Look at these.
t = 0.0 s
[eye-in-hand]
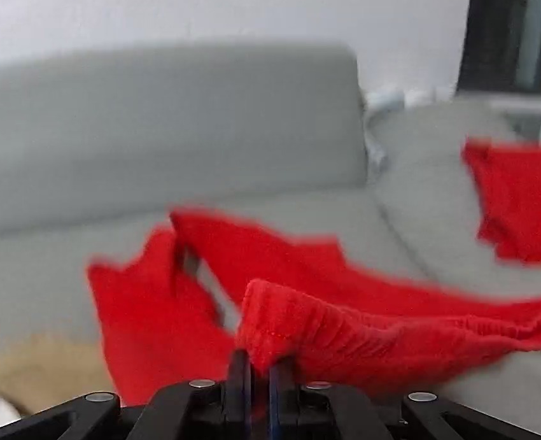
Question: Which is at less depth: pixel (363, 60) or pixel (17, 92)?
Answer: Looks like pixel (17, 92).

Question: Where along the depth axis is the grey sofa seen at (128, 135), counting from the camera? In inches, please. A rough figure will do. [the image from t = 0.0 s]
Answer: 29 in, roughly.

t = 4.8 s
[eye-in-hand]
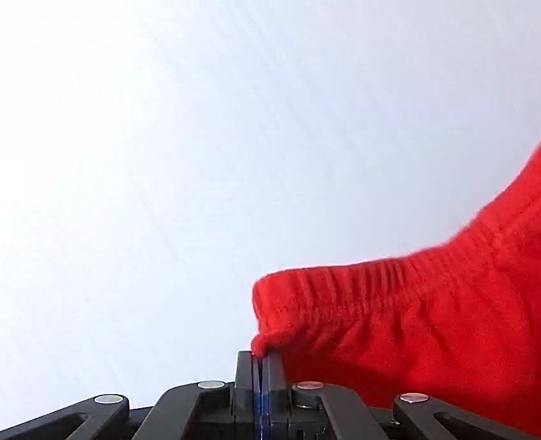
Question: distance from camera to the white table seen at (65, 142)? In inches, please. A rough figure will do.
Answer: Close to 24 in.

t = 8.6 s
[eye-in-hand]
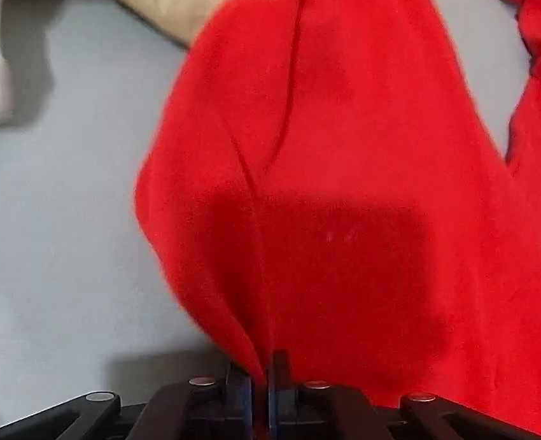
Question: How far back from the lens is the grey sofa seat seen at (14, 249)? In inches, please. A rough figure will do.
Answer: The grey sofa seat seen at (14, 249) sits about 6 in away.

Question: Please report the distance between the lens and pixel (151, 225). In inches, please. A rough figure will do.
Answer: Roughly 6 in.

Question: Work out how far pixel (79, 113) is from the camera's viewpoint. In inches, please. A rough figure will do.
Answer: The depth is 7 in.

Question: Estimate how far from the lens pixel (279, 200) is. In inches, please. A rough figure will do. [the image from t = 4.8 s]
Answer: About 24 in from the camera.

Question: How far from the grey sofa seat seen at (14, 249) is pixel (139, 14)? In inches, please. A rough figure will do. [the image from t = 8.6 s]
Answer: About 5 in, straight-line.

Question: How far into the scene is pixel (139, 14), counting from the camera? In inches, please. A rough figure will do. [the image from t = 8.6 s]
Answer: Pixel (139, 14) sits about 8 in away.

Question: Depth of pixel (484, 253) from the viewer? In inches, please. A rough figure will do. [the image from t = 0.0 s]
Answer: Estimated at 23 in.

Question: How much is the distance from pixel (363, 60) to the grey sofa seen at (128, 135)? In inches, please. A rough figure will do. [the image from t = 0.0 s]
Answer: Best guess: 20 in.

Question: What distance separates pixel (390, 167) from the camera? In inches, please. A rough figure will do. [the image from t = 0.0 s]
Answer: That's 32 in.

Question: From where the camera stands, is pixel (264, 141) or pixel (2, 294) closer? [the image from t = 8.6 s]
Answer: Looks like pixel (2, 294).

